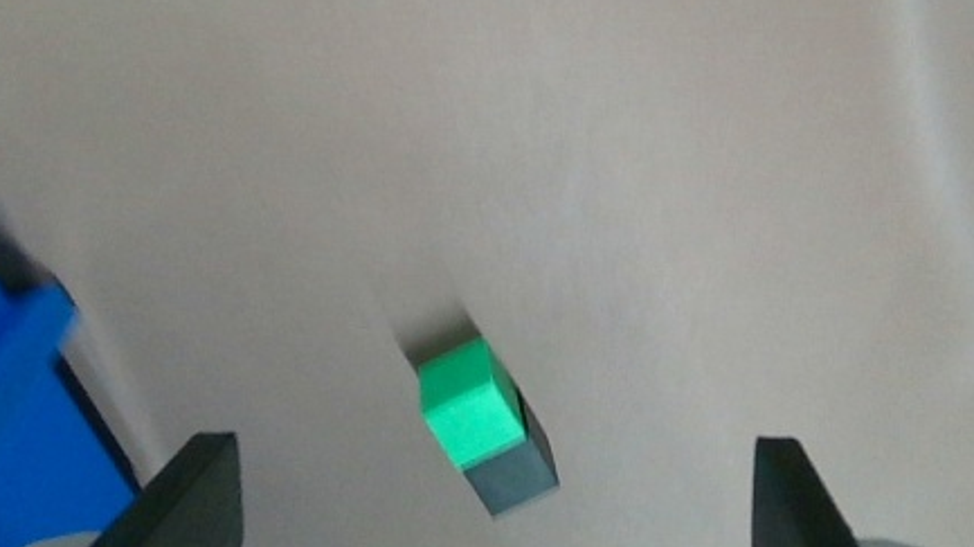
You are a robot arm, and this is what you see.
Operator: Work out how far left or right the green cube is from the claw. Answer in inches.
Robot: 1.0 inches left
Operator: Along the gripper's forward direction, how far do the fingertips have left to the green cube in inches?
Robot: about 7.3 inches
